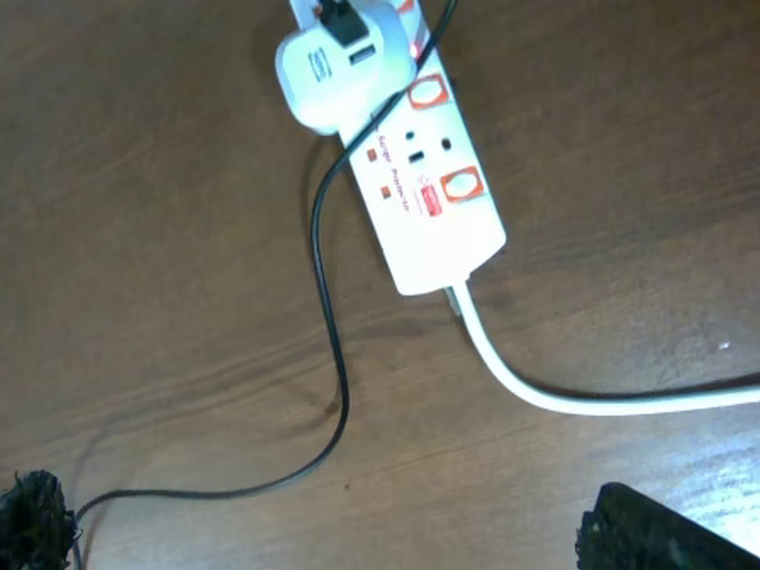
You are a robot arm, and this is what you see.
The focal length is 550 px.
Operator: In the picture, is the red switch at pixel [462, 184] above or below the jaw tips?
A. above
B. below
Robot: A
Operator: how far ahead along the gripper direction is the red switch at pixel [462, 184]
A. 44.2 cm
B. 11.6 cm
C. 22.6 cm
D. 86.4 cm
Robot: C
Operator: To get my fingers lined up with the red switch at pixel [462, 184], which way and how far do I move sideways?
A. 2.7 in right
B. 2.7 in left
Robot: A
